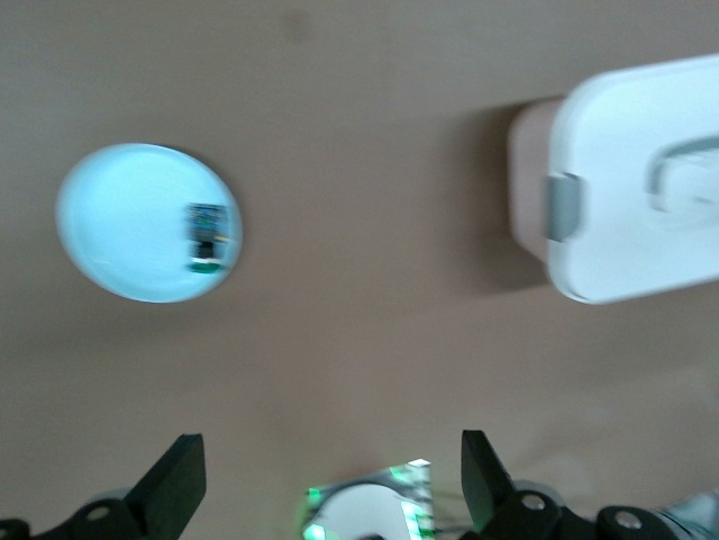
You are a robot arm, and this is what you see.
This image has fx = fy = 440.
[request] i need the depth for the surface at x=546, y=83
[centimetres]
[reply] 54.0 cm
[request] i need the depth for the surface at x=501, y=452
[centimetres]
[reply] 73.3 cm
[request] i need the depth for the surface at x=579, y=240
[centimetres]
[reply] 44.7 cm
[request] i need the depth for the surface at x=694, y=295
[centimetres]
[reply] 69.6 cm
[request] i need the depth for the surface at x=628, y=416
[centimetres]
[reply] 76.1 cm
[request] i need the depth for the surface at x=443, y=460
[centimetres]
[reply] 71.5 cm
